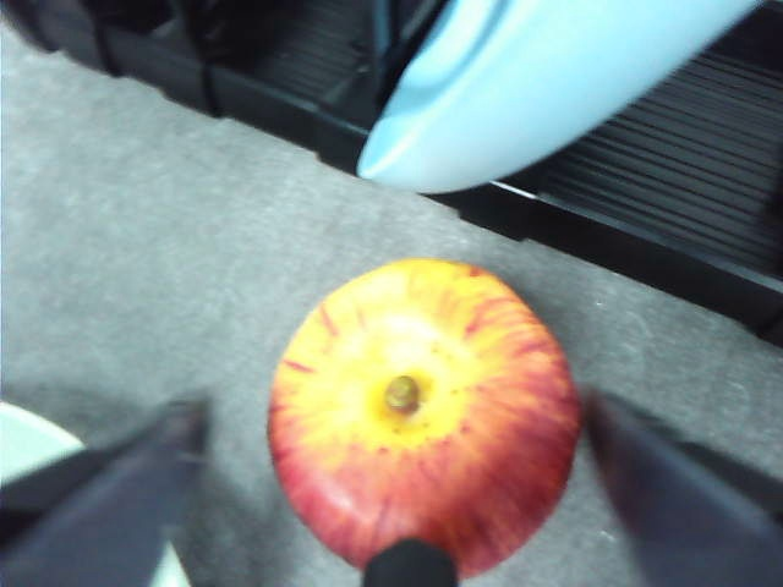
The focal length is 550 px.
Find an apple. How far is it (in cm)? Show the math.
Pixel: (422, 411)
Opposite edges: (269, 401), (577, 430)
Size in pixels = √((577 − 269)² + (430 − 401)²) = 309 px
Real size ≈ 6.2 cm
Depth = focal length × real size ÷ size in pixels = 550 × 6.2 ÷ 309 = 11.0 cm
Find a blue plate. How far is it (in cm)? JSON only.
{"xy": [538, 87], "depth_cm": 7.5}
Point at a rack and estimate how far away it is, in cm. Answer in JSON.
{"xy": [661, 196], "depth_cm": 18.2}
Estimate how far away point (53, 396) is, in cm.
17.7
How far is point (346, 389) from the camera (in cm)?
11.0
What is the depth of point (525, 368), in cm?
10.7
